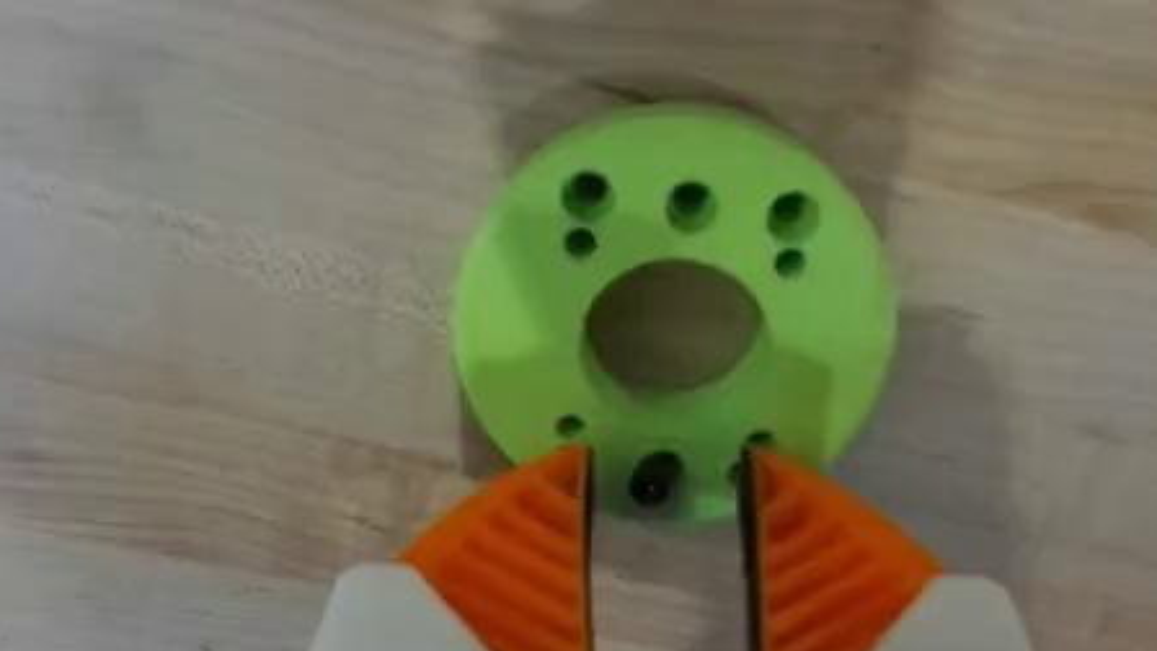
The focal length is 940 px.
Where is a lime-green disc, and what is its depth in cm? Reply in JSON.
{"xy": [672, 182], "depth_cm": 17.3}
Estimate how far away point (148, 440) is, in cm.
21.8
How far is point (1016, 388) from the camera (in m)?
0.220
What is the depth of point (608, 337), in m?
0.207
